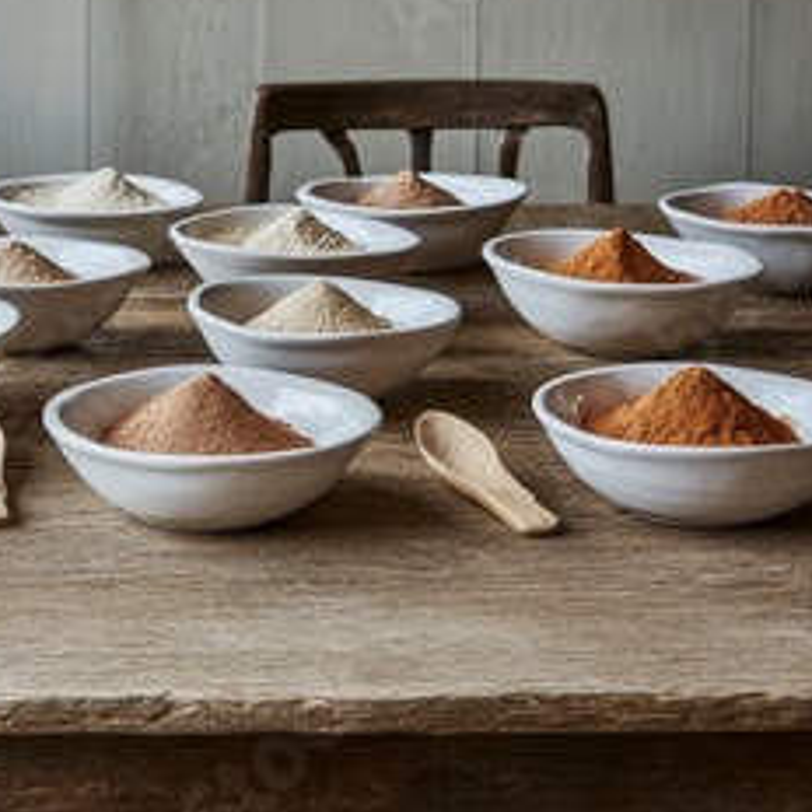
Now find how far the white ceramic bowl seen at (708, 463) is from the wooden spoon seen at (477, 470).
Somewhere around 0.5 feet.
